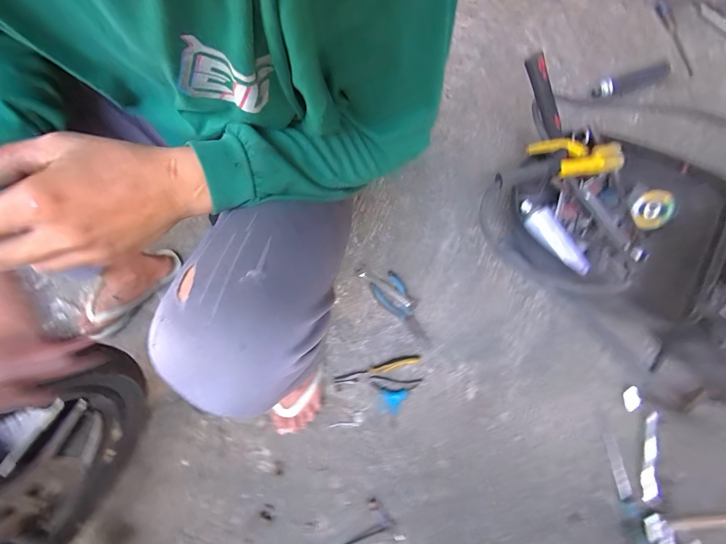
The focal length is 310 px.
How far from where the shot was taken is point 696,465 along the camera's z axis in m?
0.568

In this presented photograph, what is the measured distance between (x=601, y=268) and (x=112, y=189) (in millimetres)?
889

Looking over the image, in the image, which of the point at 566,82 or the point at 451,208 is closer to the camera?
the point at 451,208

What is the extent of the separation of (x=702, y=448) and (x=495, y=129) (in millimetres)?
788

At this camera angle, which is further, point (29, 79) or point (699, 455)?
point (699, 455)

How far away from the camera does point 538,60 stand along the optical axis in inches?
24.38

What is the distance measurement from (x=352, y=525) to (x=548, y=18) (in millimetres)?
1475

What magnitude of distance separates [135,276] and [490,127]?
3.013 ft

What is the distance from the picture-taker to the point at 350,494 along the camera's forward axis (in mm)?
627

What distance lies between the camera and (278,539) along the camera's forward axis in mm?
600

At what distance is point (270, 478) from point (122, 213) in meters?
0.608

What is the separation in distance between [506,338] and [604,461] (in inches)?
11.53

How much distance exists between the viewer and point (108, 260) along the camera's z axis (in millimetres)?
593

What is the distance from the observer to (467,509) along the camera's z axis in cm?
63.3

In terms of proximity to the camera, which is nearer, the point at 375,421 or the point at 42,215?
the point at 42,215

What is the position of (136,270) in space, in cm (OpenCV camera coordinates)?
(-45.7, -0.3, 63.2)

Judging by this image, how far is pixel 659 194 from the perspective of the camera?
2.306 ft

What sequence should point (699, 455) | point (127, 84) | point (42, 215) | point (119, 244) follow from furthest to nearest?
point (699, 455)
point (127, 84)
point (119, 244)
point (42, 215)

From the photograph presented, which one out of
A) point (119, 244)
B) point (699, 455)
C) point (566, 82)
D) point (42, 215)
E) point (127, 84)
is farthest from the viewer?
point (566, 82)

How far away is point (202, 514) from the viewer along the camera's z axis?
61.7 cm

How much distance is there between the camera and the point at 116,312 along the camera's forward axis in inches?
26.98

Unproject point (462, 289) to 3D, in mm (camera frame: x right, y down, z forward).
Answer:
(231, 40, 724)

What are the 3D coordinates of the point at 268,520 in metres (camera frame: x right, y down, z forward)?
(-0.185, 0.485, 0.610)
